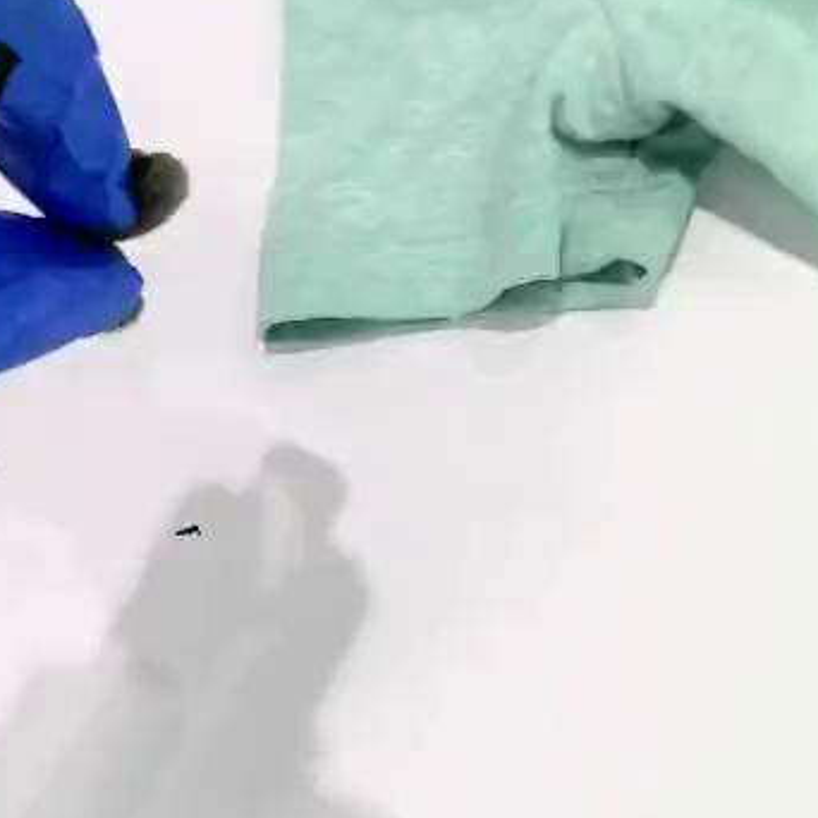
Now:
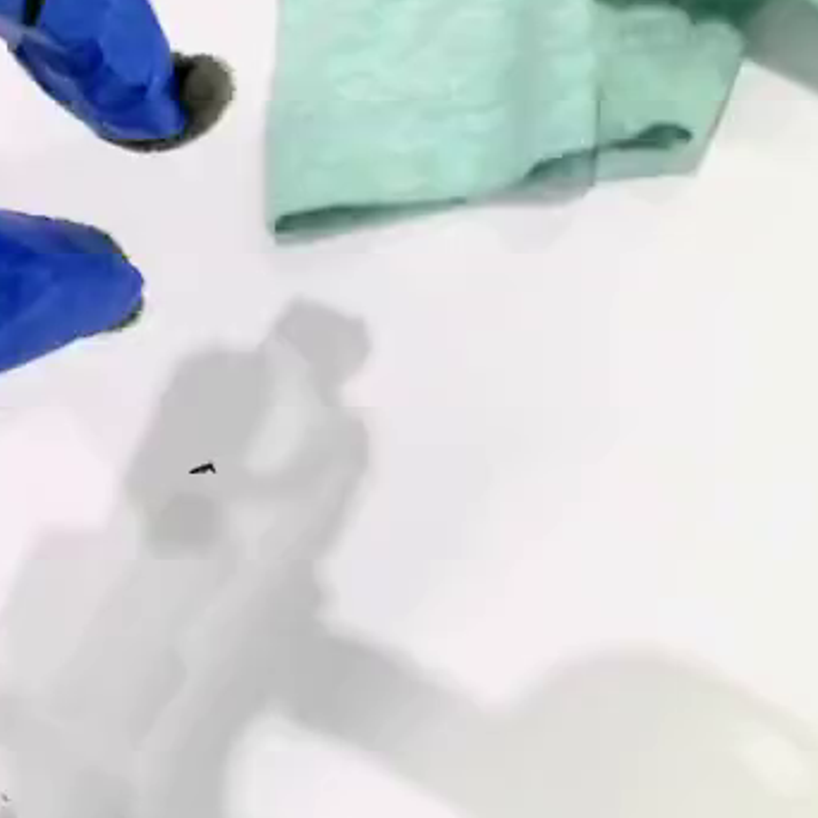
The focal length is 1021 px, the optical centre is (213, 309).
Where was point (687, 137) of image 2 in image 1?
[644, 274]
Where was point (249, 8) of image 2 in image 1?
[262, 132]
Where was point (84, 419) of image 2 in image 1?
[73, 502]
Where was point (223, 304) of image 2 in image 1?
[214, 401]
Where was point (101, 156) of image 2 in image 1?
hidden
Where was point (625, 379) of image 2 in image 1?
[578, 498]
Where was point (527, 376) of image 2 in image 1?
[489, 489]
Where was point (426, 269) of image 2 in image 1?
[404, 381]
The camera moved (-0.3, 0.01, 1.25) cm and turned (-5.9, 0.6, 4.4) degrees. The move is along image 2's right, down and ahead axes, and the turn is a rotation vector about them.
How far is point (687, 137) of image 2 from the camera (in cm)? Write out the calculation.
Match in image 1: (644, 274)
Lens distortion: too large to triangulate
Depth ~ 14.5 cm
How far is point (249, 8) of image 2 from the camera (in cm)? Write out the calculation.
Match in image 1: (262, 132)
Lens distortion: too large to triangulate
Depth ~ 20.3 cm
